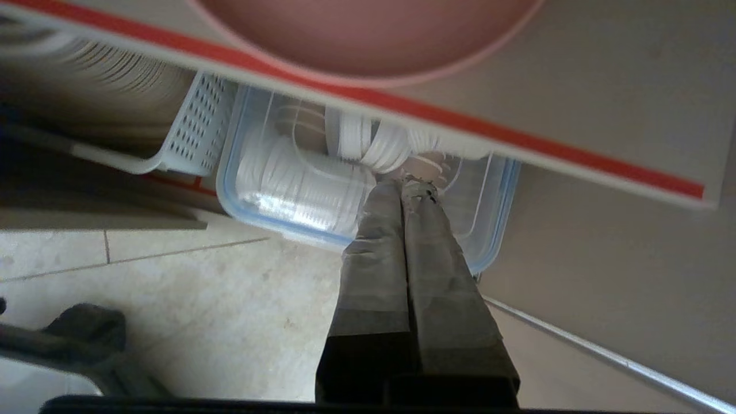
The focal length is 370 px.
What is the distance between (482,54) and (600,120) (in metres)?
0.084

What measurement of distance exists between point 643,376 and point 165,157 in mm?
461

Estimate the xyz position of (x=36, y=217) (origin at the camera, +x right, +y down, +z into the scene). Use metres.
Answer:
(-0.234, 0.006, 0.258)

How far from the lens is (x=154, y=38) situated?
0.183 metres

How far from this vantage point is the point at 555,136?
7.86 inches

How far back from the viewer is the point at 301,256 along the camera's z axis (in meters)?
0.672

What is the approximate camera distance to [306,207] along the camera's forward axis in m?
0.384

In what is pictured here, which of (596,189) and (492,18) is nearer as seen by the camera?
(492,18)

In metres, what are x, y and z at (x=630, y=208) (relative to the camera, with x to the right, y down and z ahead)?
(0.178, 0.000, 0.250)

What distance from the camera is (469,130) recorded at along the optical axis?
0.644 feet

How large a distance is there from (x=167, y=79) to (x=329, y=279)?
0.413 meters

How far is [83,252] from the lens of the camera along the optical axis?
2.092ft

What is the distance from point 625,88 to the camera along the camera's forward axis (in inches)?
8.05

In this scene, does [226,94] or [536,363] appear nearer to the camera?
[536,363]

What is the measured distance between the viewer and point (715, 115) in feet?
0.673

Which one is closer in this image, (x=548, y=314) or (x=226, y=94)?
(x=548, y=314)

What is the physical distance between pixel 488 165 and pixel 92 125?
0.479 meters
